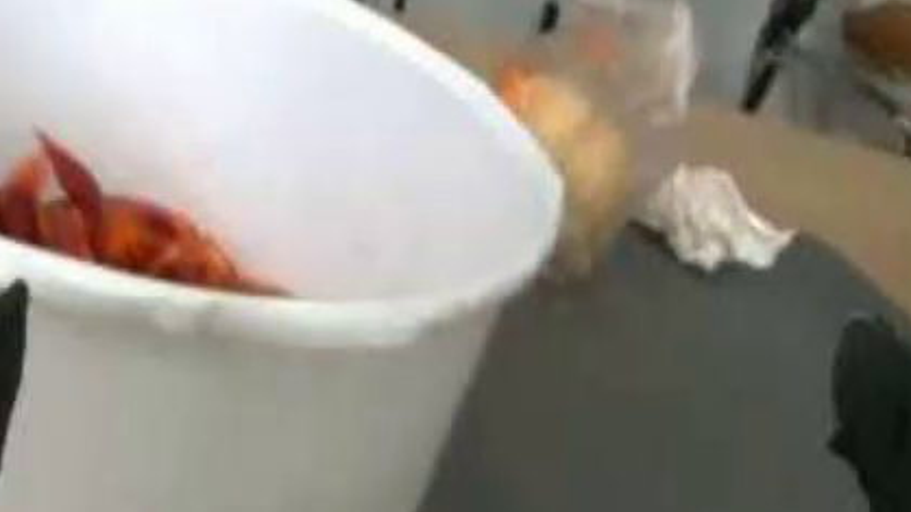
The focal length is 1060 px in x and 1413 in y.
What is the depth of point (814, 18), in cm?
220.3
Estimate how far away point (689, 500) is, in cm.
39.3
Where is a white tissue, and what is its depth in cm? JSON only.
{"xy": [698, 210], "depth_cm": 56.4}
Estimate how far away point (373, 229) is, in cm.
34.1
